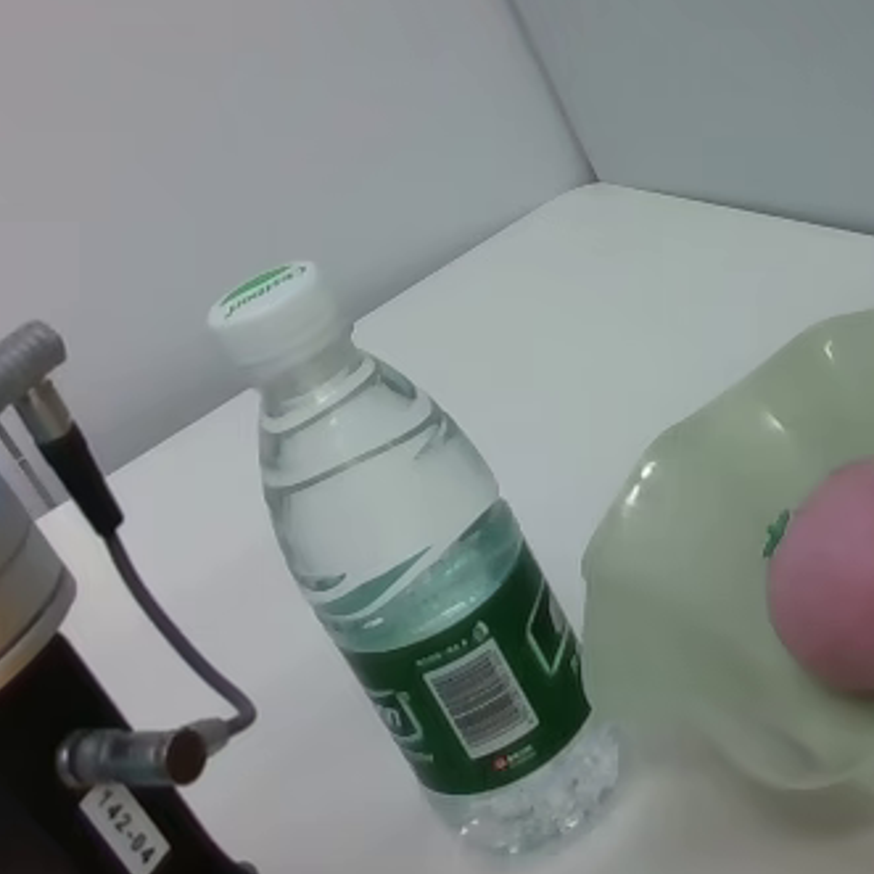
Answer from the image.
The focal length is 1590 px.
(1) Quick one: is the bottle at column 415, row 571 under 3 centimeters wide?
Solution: No
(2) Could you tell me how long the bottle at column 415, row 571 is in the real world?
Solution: About 18.0 centimeters.
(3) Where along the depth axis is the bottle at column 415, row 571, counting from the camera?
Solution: 41.7 centimeters or so.
